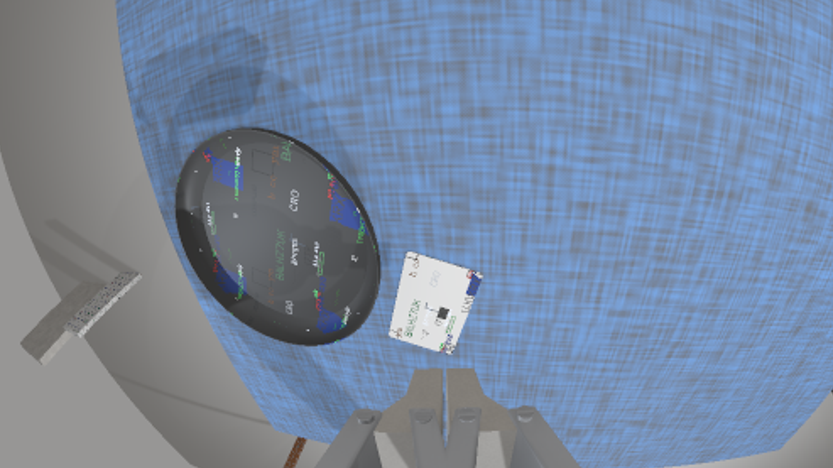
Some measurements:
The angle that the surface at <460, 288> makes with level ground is 0°.
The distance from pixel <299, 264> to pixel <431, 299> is 10.4cm.
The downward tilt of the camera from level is 59°.
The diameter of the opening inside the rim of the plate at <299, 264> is 17.8cm.
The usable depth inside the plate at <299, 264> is 1.9cm.
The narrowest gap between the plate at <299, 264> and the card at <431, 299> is 1.8cm.
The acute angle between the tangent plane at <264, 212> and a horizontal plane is 0°.
